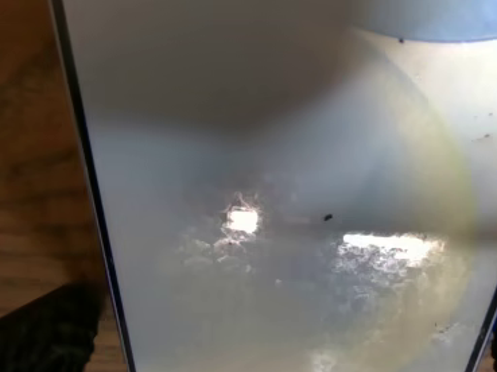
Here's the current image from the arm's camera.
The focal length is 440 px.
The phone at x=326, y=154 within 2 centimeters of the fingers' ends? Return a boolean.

false

